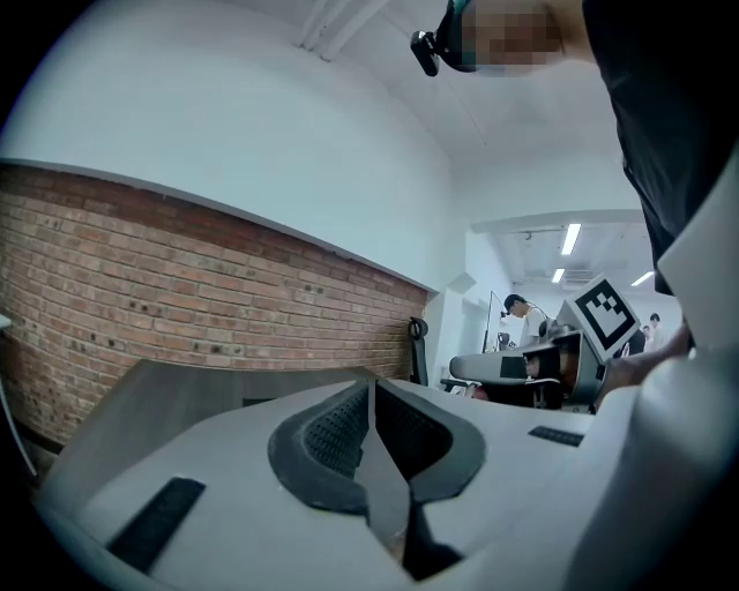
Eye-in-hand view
what is distance of point <254, 256> to the camera
Answer:
about 696 mm
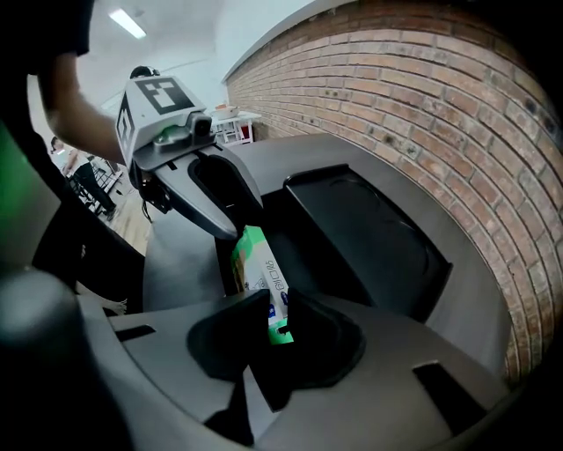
what is distance of point <383, 182> to the camera
Answer:
about 335 mm
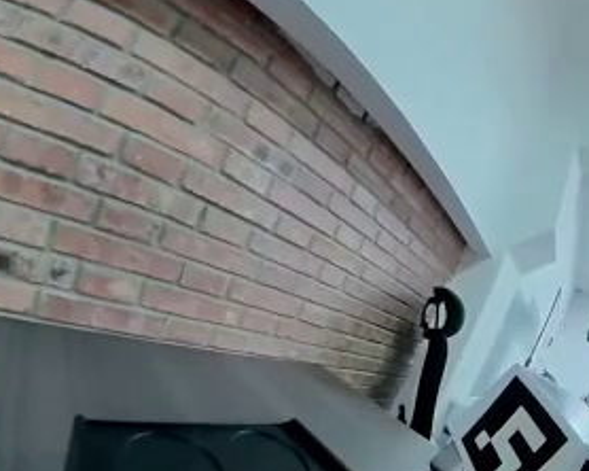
what is distance of point <354, 41> to the camera
Answer:
about 606 mm
